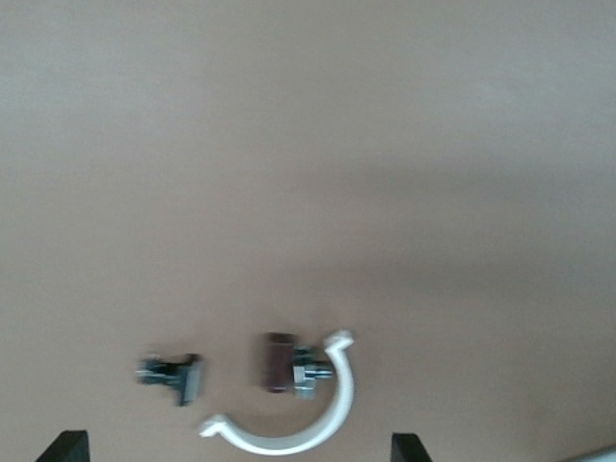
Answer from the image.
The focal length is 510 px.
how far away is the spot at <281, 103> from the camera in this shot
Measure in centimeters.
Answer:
About 51.6 cm.
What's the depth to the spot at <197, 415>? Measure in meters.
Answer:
About 0.574 m from the camera.
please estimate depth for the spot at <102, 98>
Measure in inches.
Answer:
It's 19.4 in away.
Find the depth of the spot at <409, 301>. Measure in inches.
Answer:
Around 22.7 in.
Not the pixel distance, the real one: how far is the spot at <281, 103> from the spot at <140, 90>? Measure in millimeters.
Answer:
approx 138 mm
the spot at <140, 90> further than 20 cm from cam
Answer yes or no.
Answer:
Yes.
